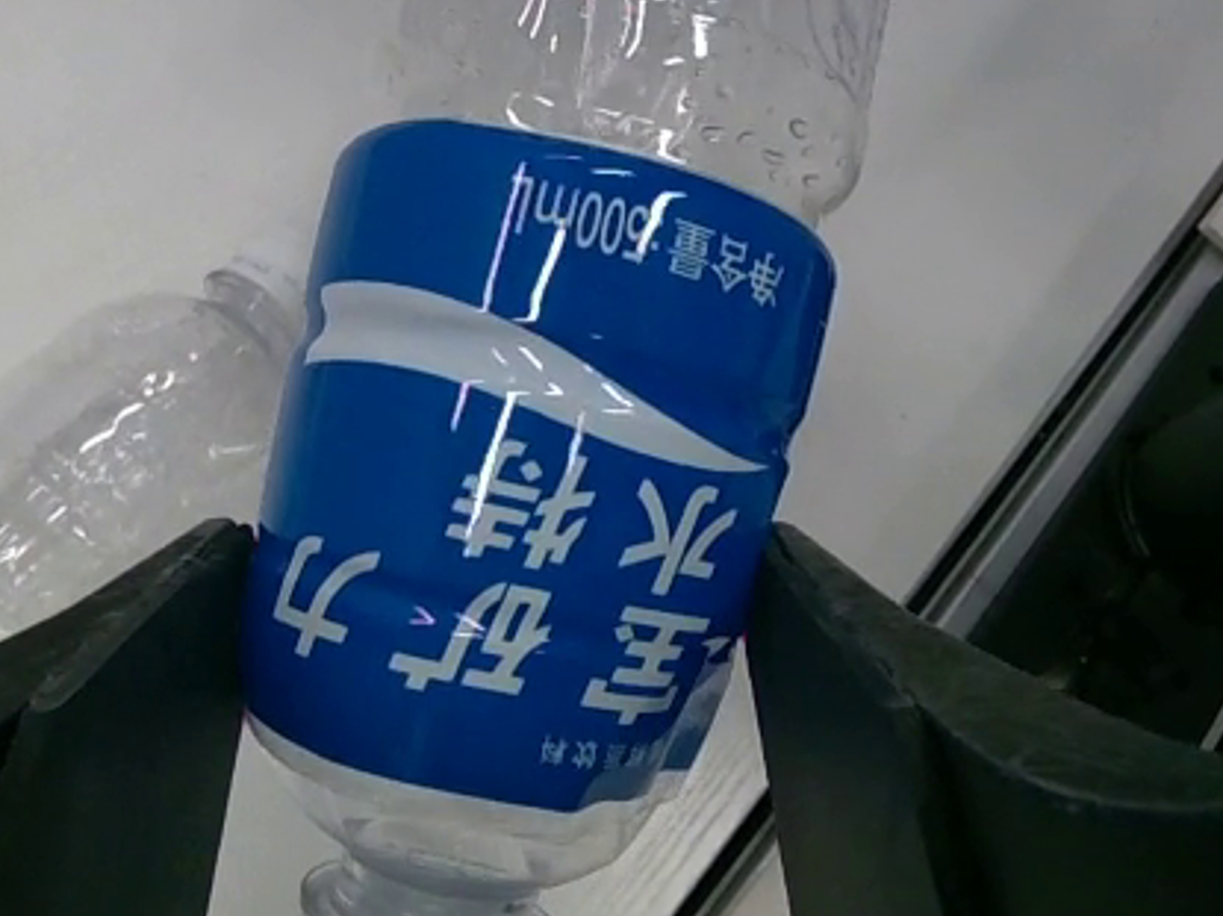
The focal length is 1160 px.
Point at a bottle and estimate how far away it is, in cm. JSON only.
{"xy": [573, 275], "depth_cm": 11.7}
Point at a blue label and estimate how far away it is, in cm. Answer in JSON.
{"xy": [558, 360], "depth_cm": 11.6}
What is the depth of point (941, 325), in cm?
37.7
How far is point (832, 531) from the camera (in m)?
0.343
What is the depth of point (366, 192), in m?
0.126
